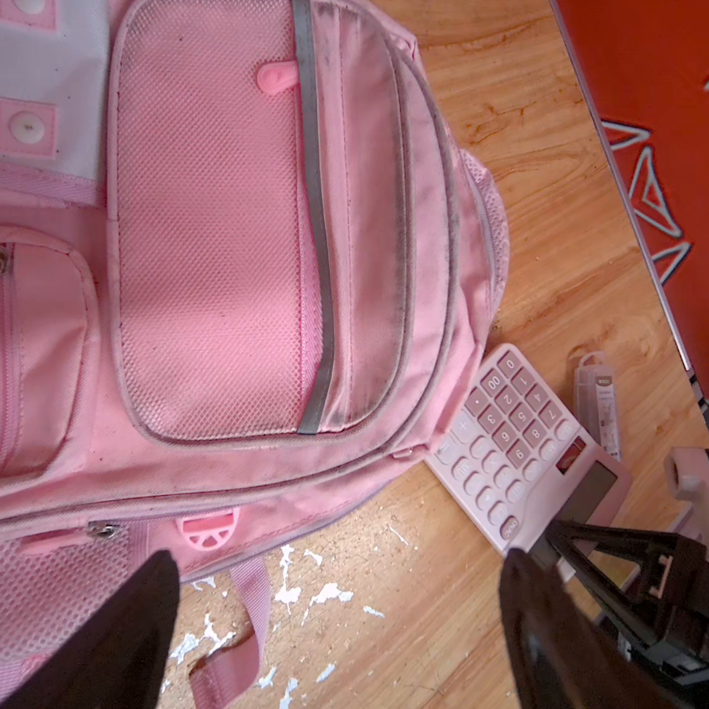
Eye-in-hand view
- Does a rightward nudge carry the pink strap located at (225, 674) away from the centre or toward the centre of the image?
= toward the centre
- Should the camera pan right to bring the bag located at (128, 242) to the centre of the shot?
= no
